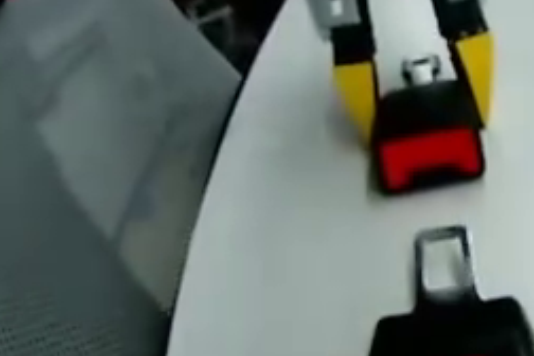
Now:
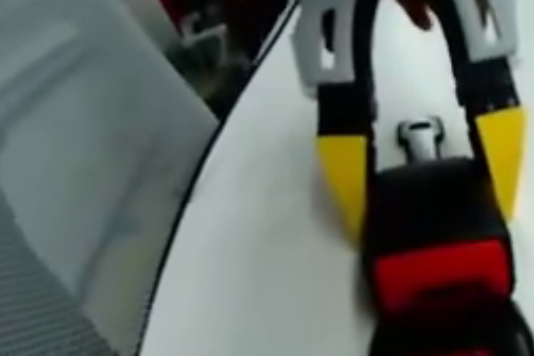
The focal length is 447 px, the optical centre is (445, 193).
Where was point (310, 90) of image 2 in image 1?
[324, 32]
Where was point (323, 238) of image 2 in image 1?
[340, 150]
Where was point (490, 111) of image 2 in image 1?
[465, 37]
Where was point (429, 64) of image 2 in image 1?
[423, 19]
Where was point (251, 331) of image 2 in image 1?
[282, 214]
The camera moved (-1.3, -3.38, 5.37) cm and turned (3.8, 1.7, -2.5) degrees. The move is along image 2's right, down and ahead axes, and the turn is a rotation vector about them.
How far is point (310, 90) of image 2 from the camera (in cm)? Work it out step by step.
In image 1: (324, 32)
Lens distortion: too large to triangulate
Depth by eye ≈ 17.9 cm
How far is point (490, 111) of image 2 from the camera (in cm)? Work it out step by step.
In image 1: (465, 37)
Lens distortion: too large to triangulate
Depth by eye ≈ 17.8 cm
